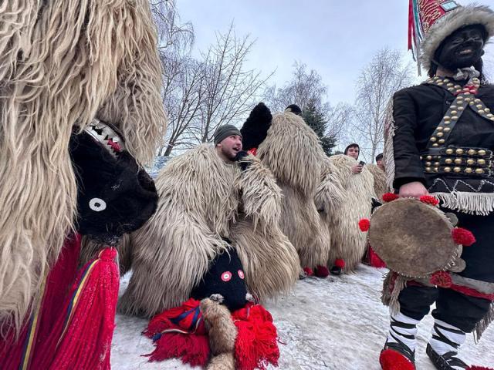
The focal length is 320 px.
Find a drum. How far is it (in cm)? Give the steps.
Position in the image: (416, 237)
Opposite edges: (370, 220), (461, 253)
Apparent span = √((461 - 370)² + (253 - 220)²) = 97 px
Physical span ≈ 32.0 cm
Depth = focal length · physical span / apparent span = 320 · 32.0 / 97 = 105.6 cm
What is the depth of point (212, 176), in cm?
129.7
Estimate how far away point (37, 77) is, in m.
0.568
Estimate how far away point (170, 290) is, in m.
1.150
